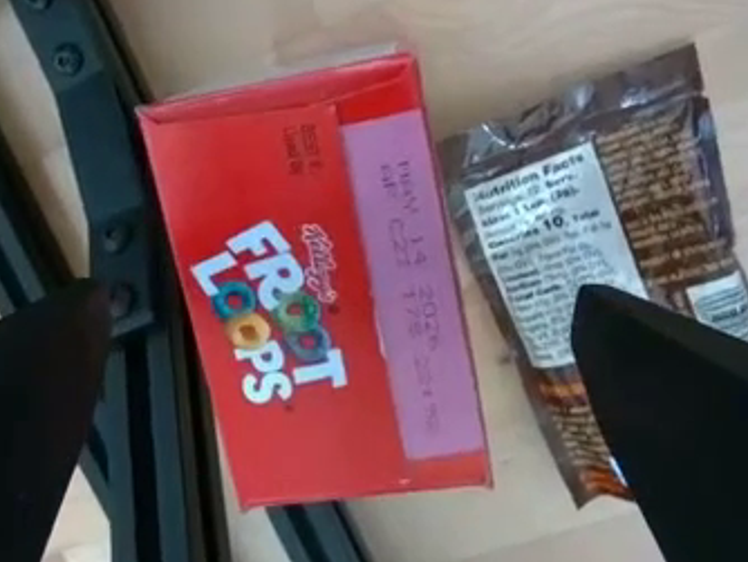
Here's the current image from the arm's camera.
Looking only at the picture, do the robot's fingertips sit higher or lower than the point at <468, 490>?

higher

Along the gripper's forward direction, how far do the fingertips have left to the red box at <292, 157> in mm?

5

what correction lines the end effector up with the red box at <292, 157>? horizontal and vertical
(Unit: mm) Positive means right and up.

[-7, 23]

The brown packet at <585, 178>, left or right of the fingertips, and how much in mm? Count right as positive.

84

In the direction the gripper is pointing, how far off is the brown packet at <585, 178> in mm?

108

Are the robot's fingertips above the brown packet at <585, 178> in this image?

no

